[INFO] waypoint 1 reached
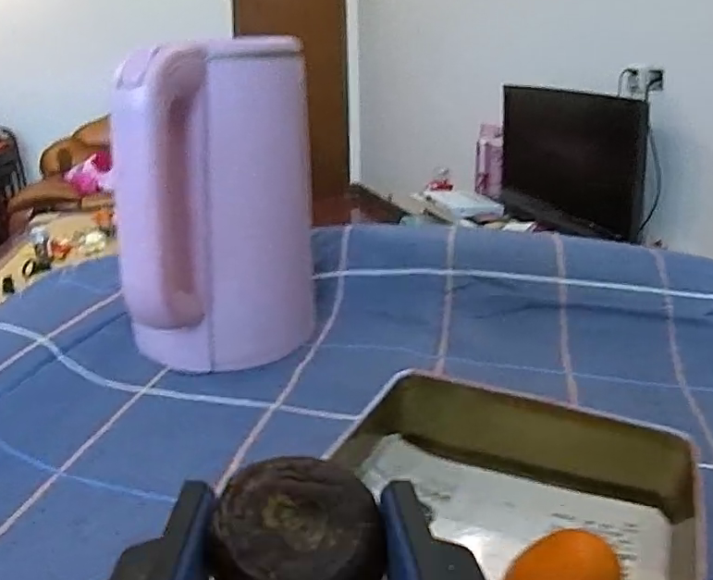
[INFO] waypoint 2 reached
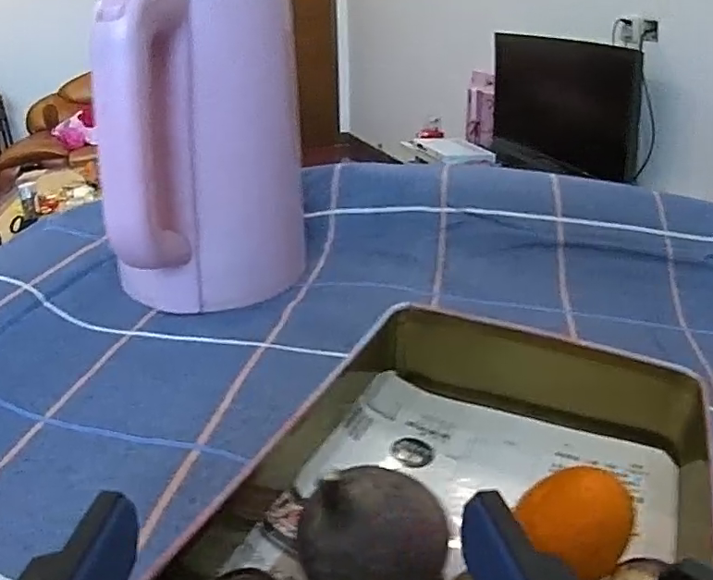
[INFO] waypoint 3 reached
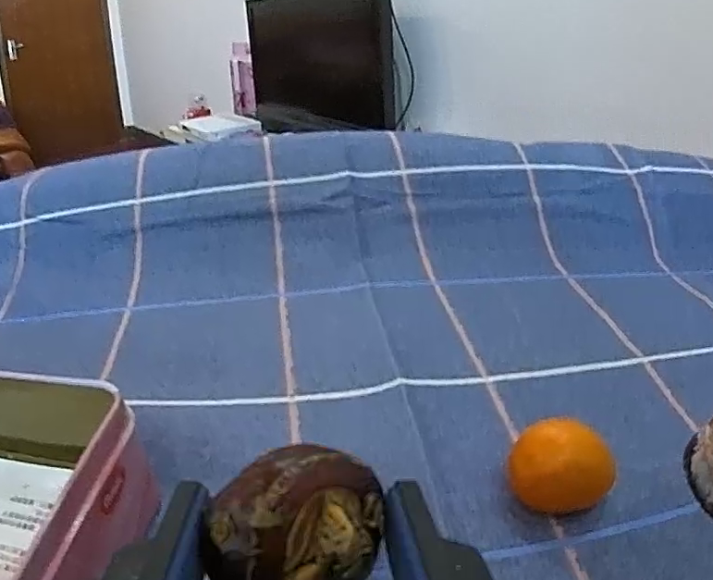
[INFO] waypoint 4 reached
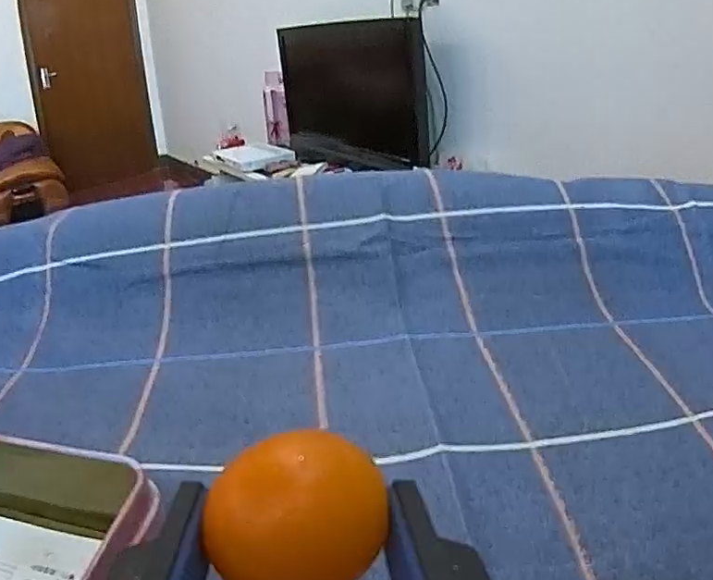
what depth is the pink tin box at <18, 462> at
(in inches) Approx. 6.9 in
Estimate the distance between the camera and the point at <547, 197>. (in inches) Approx. 14.5 in
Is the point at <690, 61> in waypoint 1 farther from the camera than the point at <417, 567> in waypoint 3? Yep
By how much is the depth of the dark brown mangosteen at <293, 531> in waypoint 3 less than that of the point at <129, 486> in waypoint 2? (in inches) 4.6 in
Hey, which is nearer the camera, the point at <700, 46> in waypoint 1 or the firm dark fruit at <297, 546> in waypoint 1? The firm dark fruit at <297, 546> in waypoint 1
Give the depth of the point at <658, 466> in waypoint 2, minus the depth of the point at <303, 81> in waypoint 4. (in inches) -68.3 in
